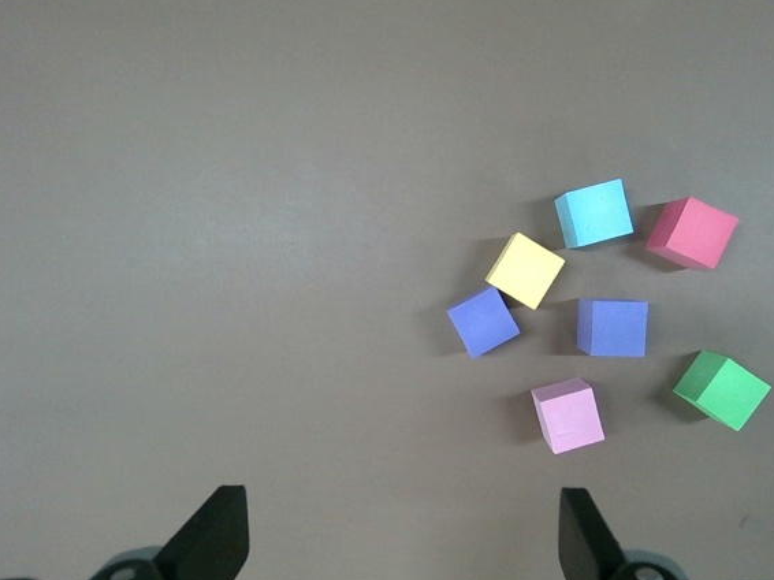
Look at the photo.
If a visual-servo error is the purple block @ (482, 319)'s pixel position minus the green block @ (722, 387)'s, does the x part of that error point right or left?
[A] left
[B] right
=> A
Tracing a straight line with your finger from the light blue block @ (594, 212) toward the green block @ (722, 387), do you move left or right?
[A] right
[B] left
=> A
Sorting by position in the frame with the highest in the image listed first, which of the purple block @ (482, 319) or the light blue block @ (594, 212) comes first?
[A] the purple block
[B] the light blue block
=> B
